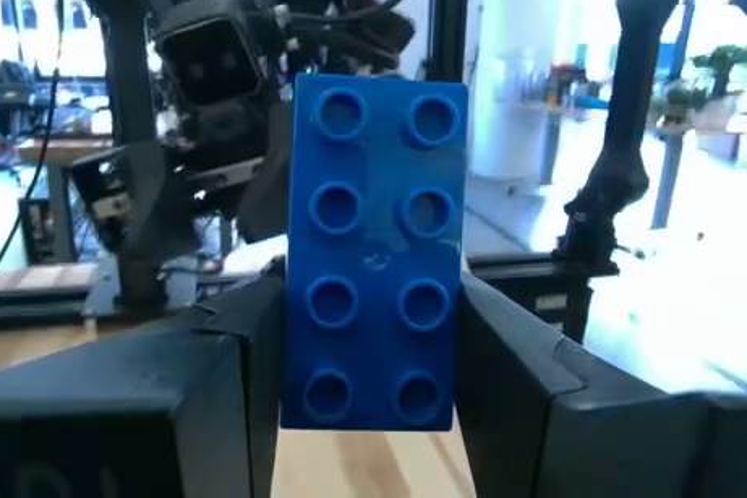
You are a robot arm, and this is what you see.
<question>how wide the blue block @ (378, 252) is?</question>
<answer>approximately 3 centimeters</answer>
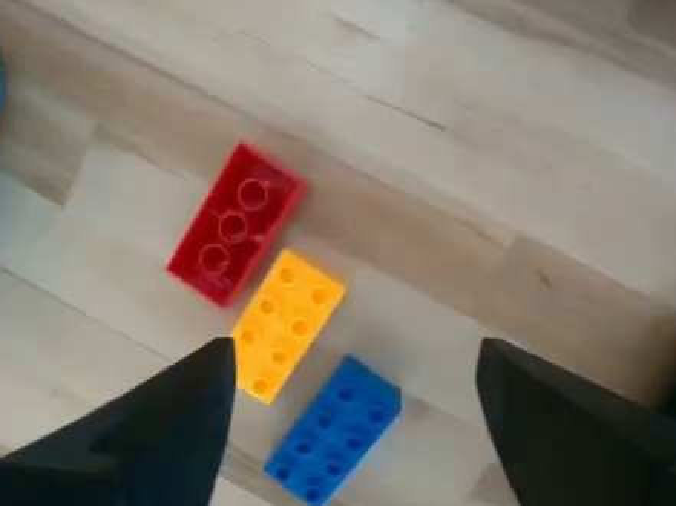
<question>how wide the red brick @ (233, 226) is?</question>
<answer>approximately 4 centimeters</answer>
